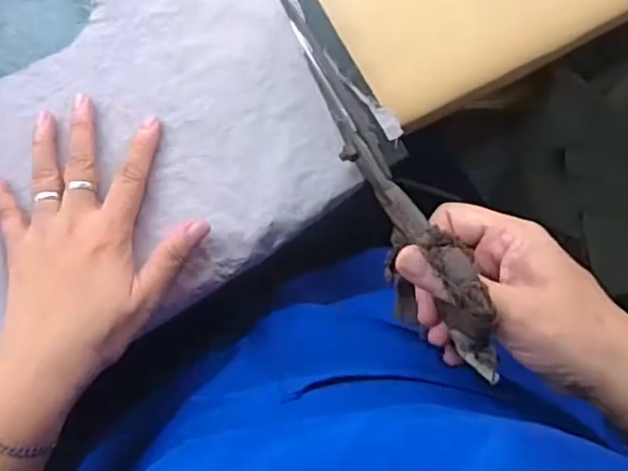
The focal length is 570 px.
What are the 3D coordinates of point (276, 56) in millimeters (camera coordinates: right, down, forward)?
(-25, -110, 342)

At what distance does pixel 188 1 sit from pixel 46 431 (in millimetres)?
266

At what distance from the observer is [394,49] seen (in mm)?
393

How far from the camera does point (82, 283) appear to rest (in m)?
0.293

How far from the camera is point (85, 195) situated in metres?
0.317

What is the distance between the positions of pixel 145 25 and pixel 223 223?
0.450ft

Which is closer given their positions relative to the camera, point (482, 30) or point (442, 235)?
point (442, 235)

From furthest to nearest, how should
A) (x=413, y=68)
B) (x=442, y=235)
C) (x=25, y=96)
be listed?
(x=413, y=68) > (x=25, y=96) > (x=442, y=235)

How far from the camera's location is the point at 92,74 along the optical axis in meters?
0.336

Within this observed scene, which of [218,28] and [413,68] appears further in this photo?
[413,68]

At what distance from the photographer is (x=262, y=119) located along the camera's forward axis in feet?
1.129

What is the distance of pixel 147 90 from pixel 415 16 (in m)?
0.190

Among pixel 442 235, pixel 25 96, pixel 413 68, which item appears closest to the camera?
pixel 442 235

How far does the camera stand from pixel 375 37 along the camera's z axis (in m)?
0.391

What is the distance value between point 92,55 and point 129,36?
0.088 ft

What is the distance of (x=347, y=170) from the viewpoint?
0.351 metres

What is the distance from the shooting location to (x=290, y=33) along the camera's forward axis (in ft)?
1.119

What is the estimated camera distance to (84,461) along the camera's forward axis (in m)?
0.397

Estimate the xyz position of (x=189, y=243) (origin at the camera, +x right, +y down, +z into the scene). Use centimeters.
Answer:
(-7.3, 0.5, 32.2)

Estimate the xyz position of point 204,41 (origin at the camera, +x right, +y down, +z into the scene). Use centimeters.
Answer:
(-7.0, -12.3, 34.4)

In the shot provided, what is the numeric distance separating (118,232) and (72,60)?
12.2cm

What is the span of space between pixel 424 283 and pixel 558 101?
55.9 centimetres

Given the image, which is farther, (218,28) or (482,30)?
(482,30)
